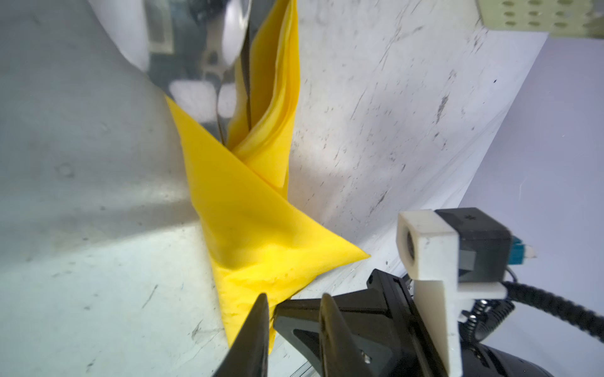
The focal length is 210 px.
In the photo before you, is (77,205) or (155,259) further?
(155,259)

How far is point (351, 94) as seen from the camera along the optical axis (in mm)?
132

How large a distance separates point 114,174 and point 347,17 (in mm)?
123

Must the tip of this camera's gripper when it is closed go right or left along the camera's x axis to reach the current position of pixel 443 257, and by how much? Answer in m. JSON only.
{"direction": "right", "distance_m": 0.077}

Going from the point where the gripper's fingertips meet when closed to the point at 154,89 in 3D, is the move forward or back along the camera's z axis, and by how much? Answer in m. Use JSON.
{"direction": "back", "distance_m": 0.022}

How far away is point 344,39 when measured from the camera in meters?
0.112

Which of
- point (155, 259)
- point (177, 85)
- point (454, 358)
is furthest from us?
point (454, 358)

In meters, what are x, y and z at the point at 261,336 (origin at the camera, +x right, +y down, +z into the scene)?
(-0.012, 0.048, 0.072)

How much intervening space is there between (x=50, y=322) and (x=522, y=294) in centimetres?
22.1

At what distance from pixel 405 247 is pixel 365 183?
6.9 cm

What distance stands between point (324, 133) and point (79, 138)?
0.109m

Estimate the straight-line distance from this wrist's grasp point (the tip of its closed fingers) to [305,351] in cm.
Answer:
8.6

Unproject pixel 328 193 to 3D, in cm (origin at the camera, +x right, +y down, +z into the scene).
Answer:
(2.5, 0.6, 16.1)

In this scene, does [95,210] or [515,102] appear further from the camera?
[515,102]

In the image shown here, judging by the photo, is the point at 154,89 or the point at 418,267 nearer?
the point at 154,89

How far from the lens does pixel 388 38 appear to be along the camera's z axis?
0.434 feet

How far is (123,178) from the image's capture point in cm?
7.8

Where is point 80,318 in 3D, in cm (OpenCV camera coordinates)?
(-9.2, 5.3, 9.0)

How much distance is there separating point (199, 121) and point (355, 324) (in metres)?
0.146

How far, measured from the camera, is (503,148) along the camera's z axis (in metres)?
0.479

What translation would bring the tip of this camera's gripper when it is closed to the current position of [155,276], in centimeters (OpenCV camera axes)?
(-6.7, -1.0, 0.9)

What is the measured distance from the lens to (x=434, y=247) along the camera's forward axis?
0.361 feet

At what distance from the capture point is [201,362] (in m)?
0.153

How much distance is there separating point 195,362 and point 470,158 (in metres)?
0.494

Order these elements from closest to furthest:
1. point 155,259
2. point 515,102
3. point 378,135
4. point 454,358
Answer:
point 155,259
point 454,358
point 378,135
point 515,102

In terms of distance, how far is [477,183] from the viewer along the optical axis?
20.98 inches

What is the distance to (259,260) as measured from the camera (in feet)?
0.368
